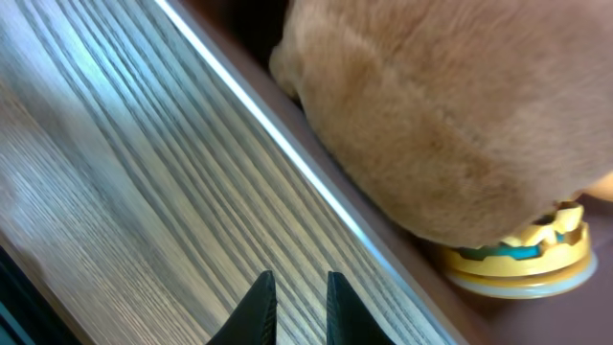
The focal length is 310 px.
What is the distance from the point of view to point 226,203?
0.170 meters

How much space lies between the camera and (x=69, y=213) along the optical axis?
0.618 ft

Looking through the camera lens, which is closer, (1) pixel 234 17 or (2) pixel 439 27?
(2) pixel 439 27

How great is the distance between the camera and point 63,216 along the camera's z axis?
189mm

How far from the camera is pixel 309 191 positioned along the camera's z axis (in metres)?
0.162

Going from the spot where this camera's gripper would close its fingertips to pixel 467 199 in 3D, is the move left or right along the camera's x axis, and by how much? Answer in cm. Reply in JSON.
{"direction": "right", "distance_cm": 3.7}

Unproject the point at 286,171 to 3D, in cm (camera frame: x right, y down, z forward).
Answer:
(-0.9, 0.0, 16.2)

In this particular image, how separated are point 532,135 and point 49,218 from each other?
24.4 centimetres

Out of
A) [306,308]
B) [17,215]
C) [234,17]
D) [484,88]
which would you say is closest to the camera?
[484,88]

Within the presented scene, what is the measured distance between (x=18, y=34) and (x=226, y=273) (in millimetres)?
177

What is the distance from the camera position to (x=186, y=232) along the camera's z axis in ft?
0.582

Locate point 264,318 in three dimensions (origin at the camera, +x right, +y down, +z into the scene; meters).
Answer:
(-0.008, 0.032, 0.067)

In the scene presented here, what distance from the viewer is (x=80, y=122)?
17.6 centimetres

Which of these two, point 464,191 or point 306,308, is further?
point 306,308

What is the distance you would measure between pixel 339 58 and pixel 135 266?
18.0 centimetres

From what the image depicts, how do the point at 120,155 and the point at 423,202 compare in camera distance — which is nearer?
the point at 423,202

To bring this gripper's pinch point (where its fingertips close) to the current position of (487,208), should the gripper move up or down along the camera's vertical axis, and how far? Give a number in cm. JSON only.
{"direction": "up", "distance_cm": 2.7}

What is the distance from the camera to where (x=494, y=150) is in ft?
0.205

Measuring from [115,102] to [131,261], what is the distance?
9.4cm

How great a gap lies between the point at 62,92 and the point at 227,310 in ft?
0.514

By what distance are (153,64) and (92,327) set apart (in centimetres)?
17.4

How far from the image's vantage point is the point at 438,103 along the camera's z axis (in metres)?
0.064

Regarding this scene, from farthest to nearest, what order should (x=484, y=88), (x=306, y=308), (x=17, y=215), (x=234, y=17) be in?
(x=17, y=215) > (x=306, y=308) > (x=234, y=17) > (x=484, y=88)

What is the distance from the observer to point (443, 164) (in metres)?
0.068

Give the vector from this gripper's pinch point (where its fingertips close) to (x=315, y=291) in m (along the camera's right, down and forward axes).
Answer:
(0.007, 0.032, 0.077)

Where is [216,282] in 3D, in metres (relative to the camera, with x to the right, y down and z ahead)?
(-0.050, 0.064, 0.180)

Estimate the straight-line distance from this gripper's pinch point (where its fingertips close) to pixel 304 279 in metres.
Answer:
0.080
